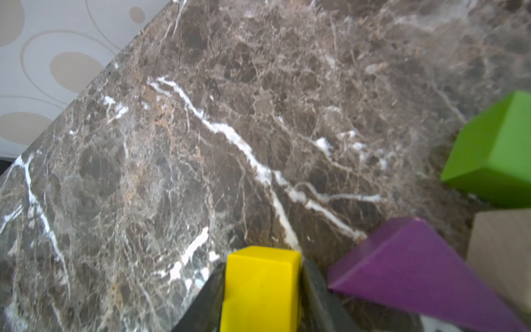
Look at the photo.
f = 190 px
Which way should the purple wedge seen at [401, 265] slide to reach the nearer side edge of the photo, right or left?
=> right
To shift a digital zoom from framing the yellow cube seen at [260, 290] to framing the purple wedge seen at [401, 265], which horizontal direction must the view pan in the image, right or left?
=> right
